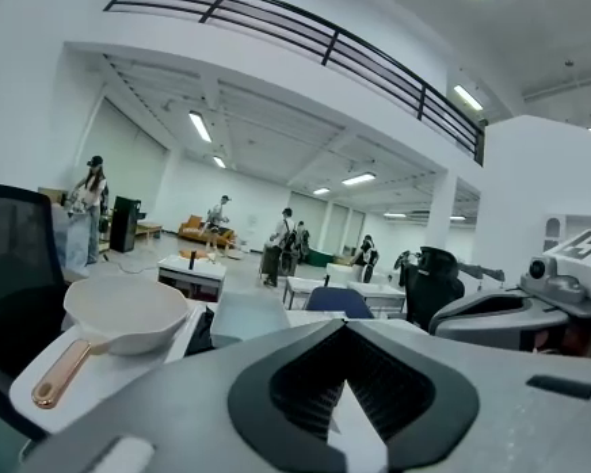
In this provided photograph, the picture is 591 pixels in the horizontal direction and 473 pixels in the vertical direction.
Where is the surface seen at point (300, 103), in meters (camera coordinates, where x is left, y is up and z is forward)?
(0.008, 1.410, 1.961)

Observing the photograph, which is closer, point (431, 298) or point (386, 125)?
point (431, 298)

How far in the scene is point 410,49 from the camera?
2.191m

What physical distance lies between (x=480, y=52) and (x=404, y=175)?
300.4cm

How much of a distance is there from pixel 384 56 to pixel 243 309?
10.615ft

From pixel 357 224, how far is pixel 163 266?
4.238 m

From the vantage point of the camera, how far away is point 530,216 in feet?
5.038

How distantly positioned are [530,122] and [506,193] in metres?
1.242

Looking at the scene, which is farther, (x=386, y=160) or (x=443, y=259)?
(x=386, y=160)

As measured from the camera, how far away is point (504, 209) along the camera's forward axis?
76.52 inches

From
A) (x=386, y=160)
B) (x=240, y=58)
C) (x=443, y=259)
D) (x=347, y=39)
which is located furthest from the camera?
(x=386, y=160)

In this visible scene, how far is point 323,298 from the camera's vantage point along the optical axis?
999 mm

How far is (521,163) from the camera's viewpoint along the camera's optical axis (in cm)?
168.7

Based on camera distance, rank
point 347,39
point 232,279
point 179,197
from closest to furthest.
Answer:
point 347,39 → point 232,279 → point 179,197

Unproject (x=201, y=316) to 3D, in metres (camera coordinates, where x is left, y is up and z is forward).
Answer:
(0.235, -0.194, 0.491)

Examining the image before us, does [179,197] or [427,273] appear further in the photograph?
[179,197]

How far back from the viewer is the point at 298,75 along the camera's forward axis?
1.722 m

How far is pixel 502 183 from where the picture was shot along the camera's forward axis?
2.011 meters

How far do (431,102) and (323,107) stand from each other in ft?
6.143

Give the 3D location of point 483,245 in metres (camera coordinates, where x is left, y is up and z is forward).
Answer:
(-2.777, -0.196, 2.257)

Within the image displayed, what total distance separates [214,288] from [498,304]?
7.227 ft

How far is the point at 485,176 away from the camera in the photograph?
2313 millimetres

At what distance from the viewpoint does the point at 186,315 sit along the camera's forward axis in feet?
1.553
